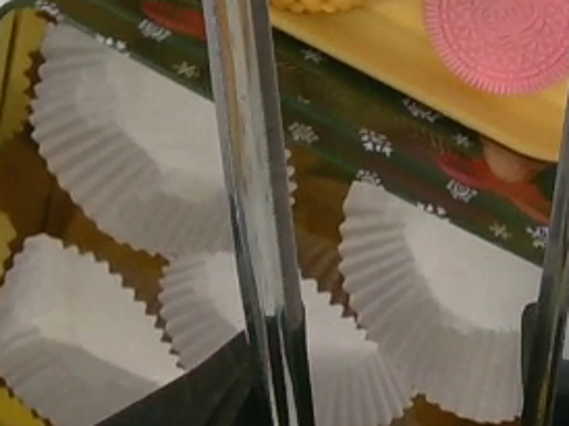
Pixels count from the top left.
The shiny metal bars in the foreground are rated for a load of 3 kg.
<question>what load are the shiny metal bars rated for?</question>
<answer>3 kg</answer>
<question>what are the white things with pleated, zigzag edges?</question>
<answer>They look like paper cupcake liners.</answer>
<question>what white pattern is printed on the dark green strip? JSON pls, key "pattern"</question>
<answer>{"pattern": "snowflakes"}</answer>
<question>Pixel (273, 144) or pixel (61, 410), farther from camera?</question>
<answer>Pixel (61, 410) is further away.</answer>
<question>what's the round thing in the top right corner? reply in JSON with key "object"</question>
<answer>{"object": "pink embossed sandwich-style cookie"}</answer>
<question>depth from camera for pixel (318, 287)</question>
<answer>About 24 centimetres from the camera.</answer>
<question>Give me the range from the camera to pixel (144, 343).</question>
<answer>I'd estimate 29 centimetres.</answer>
<question>Is it the cookies located at (507, 3) or pixel (113, 190) that's farther from the camera?</question>
<answer>The farther one is pixel (113, 190).</answer>
